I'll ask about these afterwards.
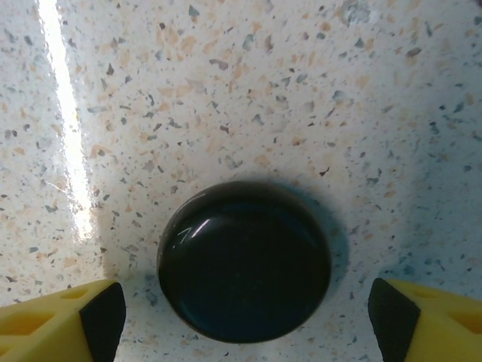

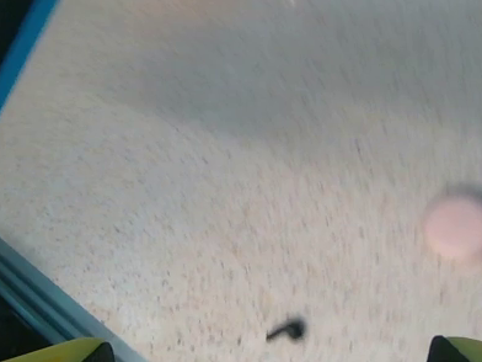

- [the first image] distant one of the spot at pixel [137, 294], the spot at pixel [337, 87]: the spot at pixel [137, 294]
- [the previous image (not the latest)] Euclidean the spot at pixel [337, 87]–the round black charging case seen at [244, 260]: 5.3 centimeters
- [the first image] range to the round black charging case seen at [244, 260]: 7.9 centimeters
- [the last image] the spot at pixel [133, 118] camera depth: 55.2 centimeters
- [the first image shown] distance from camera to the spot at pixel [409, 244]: 9.7 centimeters
